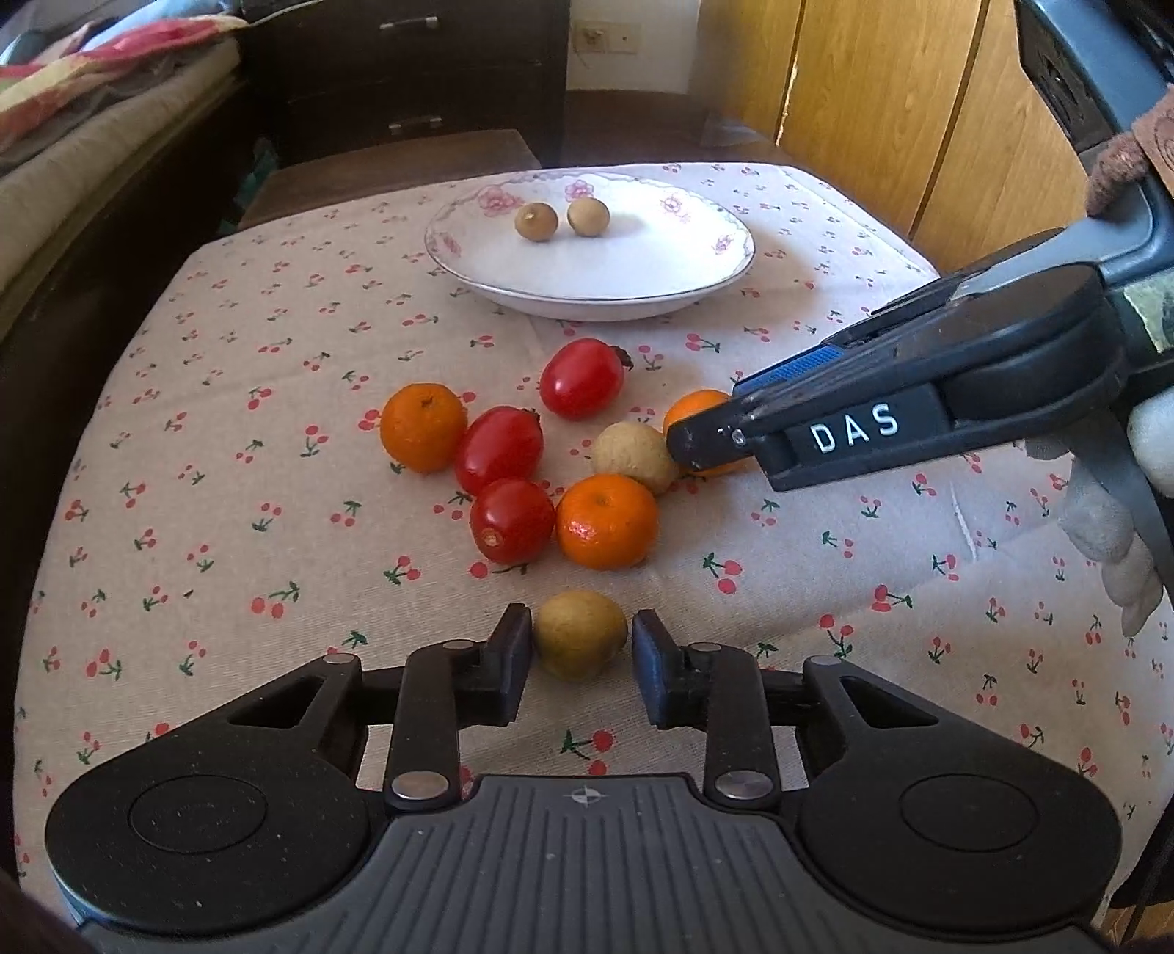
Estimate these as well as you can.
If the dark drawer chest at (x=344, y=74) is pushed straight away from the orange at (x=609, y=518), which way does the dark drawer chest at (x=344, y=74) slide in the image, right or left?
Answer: left
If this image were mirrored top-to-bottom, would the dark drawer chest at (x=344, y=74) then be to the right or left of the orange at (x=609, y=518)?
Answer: left
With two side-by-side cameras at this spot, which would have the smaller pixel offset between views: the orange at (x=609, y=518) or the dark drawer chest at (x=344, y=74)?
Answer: the dark drawer chest
